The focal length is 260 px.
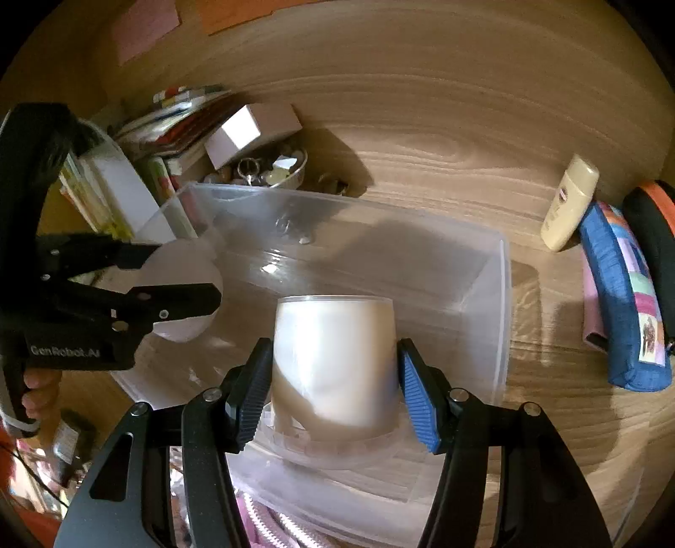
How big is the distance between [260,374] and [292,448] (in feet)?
0.102

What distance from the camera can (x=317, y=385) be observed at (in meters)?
0.083

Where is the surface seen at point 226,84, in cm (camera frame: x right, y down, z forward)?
(-12.0, -22.1, 21.3)

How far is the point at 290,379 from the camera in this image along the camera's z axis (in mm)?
88

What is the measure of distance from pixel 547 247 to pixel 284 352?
269 mm

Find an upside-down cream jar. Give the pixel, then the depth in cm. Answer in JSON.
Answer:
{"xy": [333, 363], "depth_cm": 8.3}

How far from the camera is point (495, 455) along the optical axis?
113 millimetres

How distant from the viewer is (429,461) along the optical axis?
121 millimetres

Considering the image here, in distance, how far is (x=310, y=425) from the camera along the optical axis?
8.2 cm

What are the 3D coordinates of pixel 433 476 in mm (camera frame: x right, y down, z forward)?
(60, 118, 115)

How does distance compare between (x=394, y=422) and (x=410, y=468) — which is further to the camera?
(x=410, y=468)

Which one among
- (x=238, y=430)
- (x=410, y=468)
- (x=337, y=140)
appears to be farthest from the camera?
(x=337, y=140)

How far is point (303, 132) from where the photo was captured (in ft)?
0.816

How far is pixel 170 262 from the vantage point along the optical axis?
0.139m

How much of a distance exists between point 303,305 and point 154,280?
0.107 metres

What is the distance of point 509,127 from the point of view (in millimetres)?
167

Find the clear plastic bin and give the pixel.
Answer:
[485, 270]

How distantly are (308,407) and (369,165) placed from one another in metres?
0.248

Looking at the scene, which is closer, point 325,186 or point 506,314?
point 506,314
